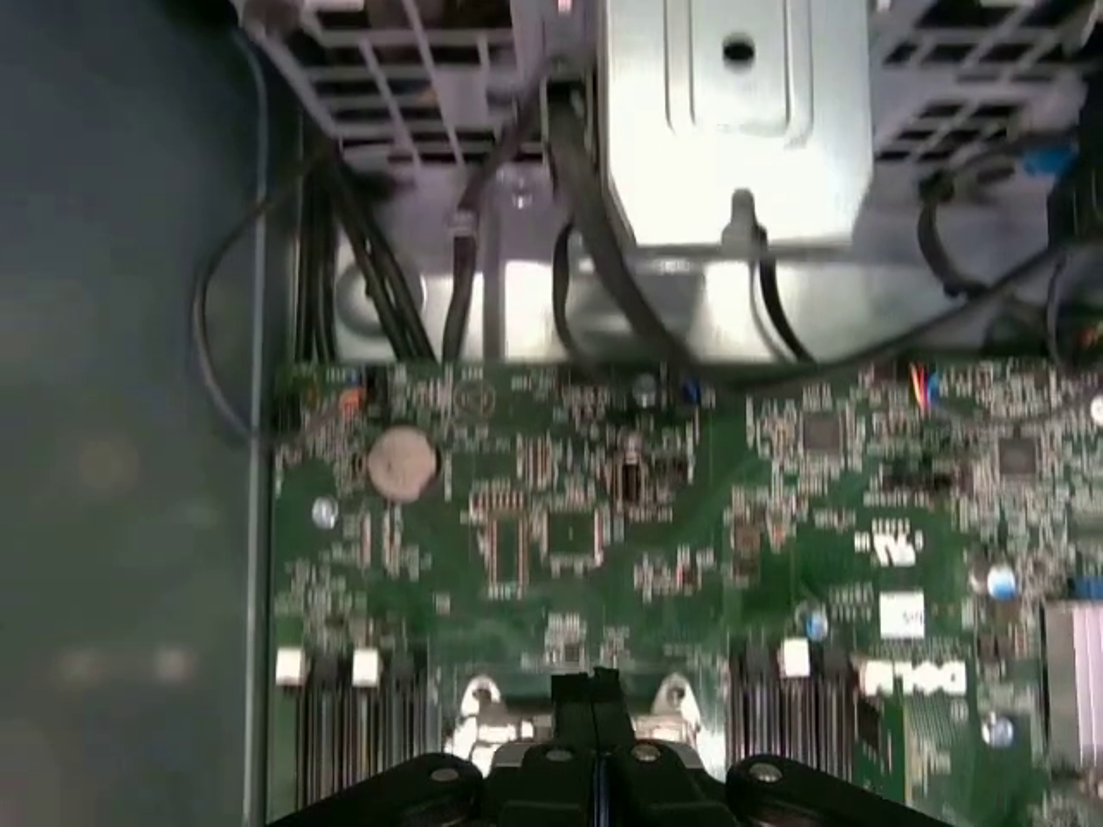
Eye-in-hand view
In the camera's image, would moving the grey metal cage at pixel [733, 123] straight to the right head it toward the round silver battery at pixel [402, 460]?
no
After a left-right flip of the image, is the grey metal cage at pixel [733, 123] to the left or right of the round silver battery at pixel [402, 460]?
left
